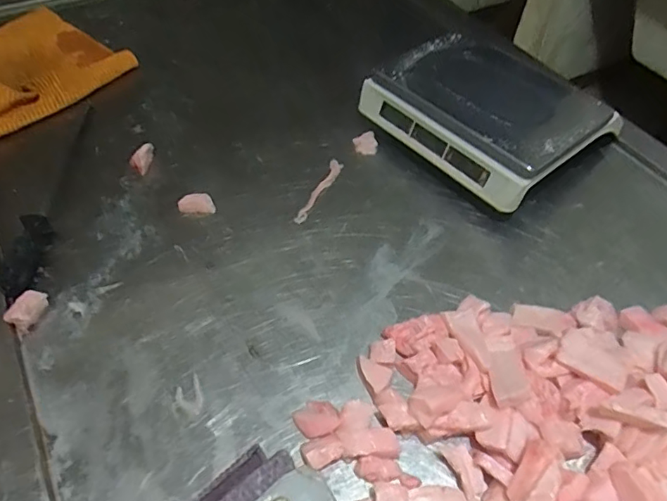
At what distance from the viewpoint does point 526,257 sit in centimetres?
73.0

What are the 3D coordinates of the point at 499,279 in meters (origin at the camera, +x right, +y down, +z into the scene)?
(0.230, 0.040, 0.704)

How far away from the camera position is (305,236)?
74.4cm

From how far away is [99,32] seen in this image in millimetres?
1121

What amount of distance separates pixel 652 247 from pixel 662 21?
1.375 meters

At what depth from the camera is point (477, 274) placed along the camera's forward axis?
70.7cm

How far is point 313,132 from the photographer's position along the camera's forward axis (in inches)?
34.21

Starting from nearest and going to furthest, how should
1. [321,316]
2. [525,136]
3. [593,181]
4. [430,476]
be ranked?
[430,476] < [321,316] < [525,136] < [593,181]

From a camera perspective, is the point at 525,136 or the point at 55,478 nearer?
the point at 55,478

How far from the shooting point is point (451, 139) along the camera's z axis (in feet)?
2.539

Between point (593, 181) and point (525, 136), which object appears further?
point (593, 181)

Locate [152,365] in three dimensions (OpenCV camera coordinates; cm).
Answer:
(-21.9, 13.9, 61.6)

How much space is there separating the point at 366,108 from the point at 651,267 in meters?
0.499

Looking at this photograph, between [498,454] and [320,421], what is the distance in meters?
0.192

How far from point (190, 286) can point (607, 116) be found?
0.671 meters

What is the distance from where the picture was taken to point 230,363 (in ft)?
2.043

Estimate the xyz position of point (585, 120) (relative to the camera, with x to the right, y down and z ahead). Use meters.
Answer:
(0.377, -0.194, 0.763)

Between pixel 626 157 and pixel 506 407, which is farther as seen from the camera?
pixel 626 157

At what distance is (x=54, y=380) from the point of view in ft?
1.972

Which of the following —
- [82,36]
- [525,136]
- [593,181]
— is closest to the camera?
[525,136]

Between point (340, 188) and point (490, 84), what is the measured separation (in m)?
0.382

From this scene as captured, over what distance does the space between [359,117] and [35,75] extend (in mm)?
582

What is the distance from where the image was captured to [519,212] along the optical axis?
0.774 metres
